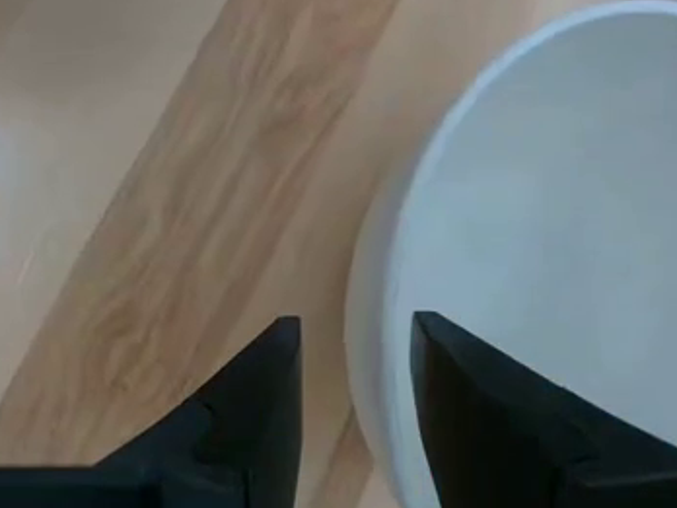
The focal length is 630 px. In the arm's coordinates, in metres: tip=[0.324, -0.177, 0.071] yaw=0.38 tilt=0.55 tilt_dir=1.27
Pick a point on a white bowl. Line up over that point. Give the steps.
White bowl: pixel (641, 246)
Where the gripper would land: (239, 316)
Offset right in the picture ≈ 0.119 m
Offset up in the picture ≈ 0.020 m
Picture right, in the arm's axes = (cos(yaw), sin(yaw)) = (cos(0.38), sin(0.38)) = (0.929, 0.371)
Picture up, in the arm's axes = (-sin(yaw), cos(yaw)) = (-0.371, 0.929)
Move = offset right × picture right + offset up × picture up = 0.119 × (0.929, 0.371) + 0.020 × (-0.371, 0.929) = (0.103, 0.063) m
Target = tip + move = (0.324, -0.177) + (0.103, 0.063) = (0.427, -0.114) m
Length of the move = √(0.103² + 0.063²) = 0.121 m
Lined up before moving (within 0.02 m)? 0.121 ≥ 0.02, so no
